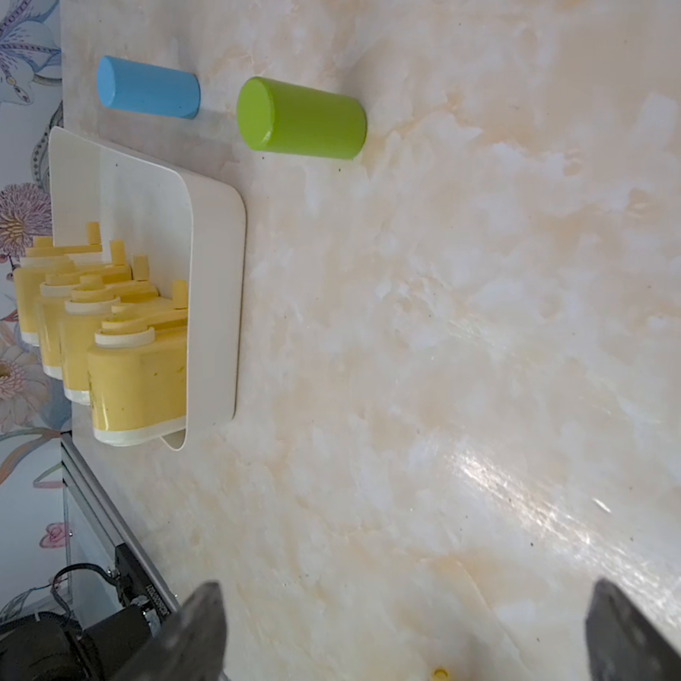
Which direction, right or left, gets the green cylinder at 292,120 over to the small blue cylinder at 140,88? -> left
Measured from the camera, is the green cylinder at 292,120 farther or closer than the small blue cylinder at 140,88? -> closer
